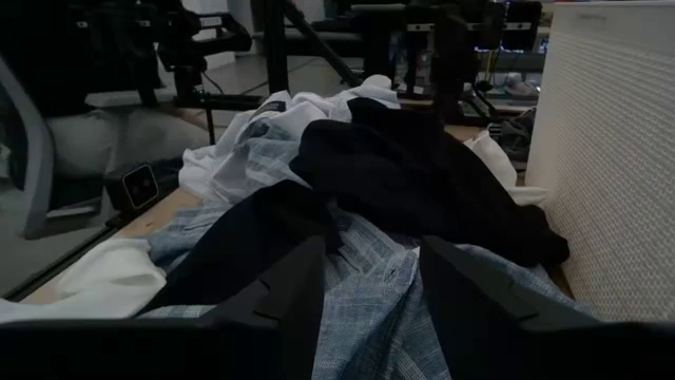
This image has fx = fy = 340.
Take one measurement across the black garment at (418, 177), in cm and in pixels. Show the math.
Physical size ~ 24.1 cm
Endpoints: (316, 121), (565, 258)
Size in the image = sqrt((565 - 316)**2 + (258 - 121)**2) = 284 px
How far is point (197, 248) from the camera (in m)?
0.218
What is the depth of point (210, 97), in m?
0.881
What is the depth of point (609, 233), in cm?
23.5
